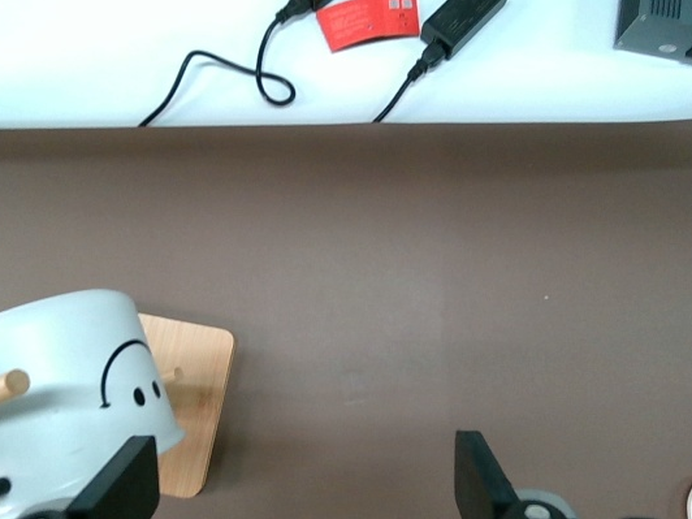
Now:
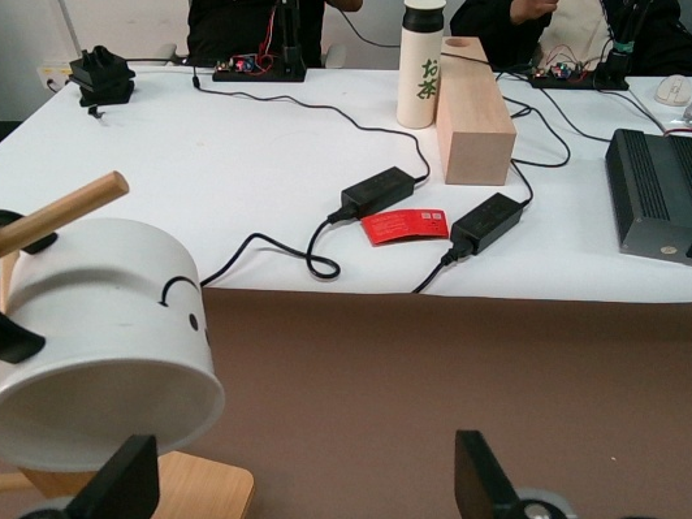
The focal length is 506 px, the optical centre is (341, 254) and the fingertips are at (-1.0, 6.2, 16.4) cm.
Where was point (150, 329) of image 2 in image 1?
[101, 444]
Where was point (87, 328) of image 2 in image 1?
[44, 465]
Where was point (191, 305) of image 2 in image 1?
[134, 377]
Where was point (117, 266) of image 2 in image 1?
[47, 384]
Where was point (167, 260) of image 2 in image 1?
[96, 343]
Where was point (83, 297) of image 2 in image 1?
[27, 430]
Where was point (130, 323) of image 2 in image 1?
[80, 447]
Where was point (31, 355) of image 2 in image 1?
[3, 495]
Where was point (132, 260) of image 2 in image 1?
[59, 370]
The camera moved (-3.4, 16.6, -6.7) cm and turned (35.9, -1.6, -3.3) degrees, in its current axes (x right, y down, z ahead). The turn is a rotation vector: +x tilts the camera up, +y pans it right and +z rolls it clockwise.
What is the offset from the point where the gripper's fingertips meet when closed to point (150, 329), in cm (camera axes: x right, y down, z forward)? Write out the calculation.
Same point in image 1: (101, 444)
Lens distortion: small
With the camera's turn undone = (101, 444) rotated by (-35.9, 1.6, 3.3) degrees = (-63, 974)
Parallax in y = 974 - 329 = 645 px
Pixels from centre = 974 - 254 = 720 px
Depth = (focal length · move down - pixels from centre · move ahead) / parallax = (506 · 16.6 - 720 · (-6.7)) / 645 = (8399.6 - (-4824)) / 645 = 13223.6 / 645 = 20.5 cm
Right of the camera = (x - centre x) · depth / focal length = (150 - 341) · 20.5 / 506 = -7.7 cm
Down from the camera = (y - centre y) · depth / focal length = (329 - 254) · 20.5 / 506 = 3.0 cm
From the fingertips = (right, down, depth) - fingertips = (-7.7, 3.0, 20.5) - (-1.0, 6.2, 16.4) = (-6.7, -3.2, 4.1) cm
Between the fingers? no
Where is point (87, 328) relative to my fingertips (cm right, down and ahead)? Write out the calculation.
Same point in image 1: (44, 465)
Lens distortion: small
With the camera's turn undone = (44, 465) rotated by (-35.9, 1.6, 3.3) degrees = (-175, 1022)
Parallax in y = 1022 - 328 = 694 px
Pixels from centre = 1022 - 254 = 768 px
Depth = (focal length · move down - pixels from centre · move ahead) / parallax = (506 · 16.6 - 768 · (-6.7)) / 694 = (8399.6 - (-5145.6)) / 694 = 13545.2 / 694 = 19.5 cm
Right of the camera = (x - centre x) · depth / focal length = (87 - 341) · 19.5 / 506 = -9.8 cm
Down from the camera = (y - centre y) · depth / focal length = (328 - 254) · 19.5 / 506 = 2.9 cm
From the fingertips = (right, down, depth) - fingertips = (-9.8, 2.9, 19.5) - (-1.0, 6.2, 16.4) = (-8.8, -3.3, 3.1) cm
Between the fingers? no
